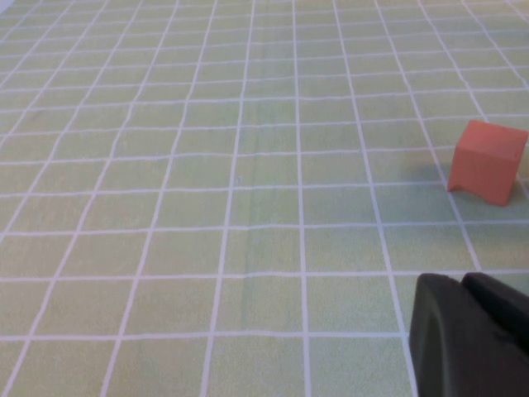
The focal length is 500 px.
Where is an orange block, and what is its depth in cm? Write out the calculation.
Location: (488, 161)
Edges: (475, 194), (497, 125)
Span in the image = √((497 − 475)² + (194 − 125)²) = 72 px
Actual span ≈ 4.7 cm
Distance = focal length × actual span / span in the image = 500 × 4.7 / 72 = 32.6 cm
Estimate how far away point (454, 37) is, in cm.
51.5
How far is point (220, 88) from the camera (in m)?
0.475
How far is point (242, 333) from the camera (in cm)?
26.7
